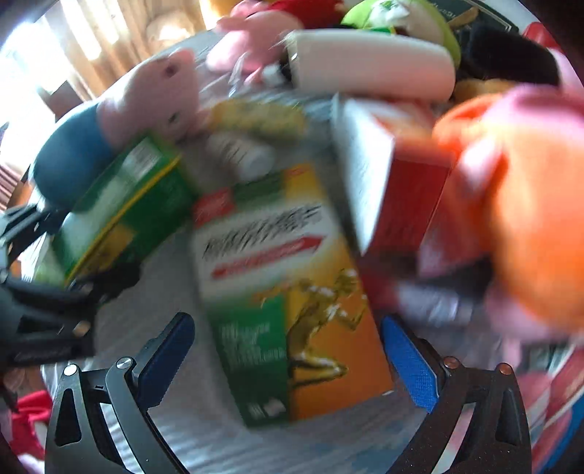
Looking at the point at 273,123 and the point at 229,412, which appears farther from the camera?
the point at 273,123

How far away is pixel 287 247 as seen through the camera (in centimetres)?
11.5

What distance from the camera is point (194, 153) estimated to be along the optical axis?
170 mm

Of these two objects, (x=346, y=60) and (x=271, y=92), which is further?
(x=271, y=92)

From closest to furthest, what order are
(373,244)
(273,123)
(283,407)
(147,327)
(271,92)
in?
(283,407) < (373,244) < (147,327) < (273,123) < (271,92)

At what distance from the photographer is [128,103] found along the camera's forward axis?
0.334 ft

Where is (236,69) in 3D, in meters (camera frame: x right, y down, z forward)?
(-0.060, -0.210, 0.198)

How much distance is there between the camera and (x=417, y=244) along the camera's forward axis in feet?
0.34

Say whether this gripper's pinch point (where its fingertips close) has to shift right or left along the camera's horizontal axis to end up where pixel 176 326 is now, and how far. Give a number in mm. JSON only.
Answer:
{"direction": "left", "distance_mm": 52}

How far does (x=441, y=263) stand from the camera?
0.10 m

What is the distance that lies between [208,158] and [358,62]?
0.13m

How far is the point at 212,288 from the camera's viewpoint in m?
0.11

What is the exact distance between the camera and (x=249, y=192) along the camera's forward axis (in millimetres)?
133

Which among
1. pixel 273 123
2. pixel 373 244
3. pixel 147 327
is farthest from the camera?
pixel 273 123

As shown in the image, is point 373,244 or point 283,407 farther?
point 373,244

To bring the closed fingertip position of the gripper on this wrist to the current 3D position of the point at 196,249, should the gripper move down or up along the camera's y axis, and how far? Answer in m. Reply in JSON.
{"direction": "up", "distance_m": 0.036}

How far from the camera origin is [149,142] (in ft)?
0.37

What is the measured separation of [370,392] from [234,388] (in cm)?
6.4

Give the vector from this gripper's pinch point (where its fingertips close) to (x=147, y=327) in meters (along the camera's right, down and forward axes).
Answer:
(-0.101, 0.020, 0.001)

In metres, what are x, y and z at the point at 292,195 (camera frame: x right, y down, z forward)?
(0.003, -0.031, 0.127)

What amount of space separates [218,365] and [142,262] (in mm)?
90

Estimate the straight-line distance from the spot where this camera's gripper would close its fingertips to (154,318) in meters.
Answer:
0.10

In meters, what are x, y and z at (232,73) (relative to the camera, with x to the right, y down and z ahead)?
(-0.067, -0.212, 0.206)

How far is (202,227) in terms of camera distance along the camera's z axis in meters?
0.13

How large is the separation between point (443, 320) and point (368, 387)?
75 mm

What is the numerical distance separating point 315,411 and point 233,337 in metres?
0.05

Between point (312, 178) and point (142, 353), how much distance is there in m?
0.13
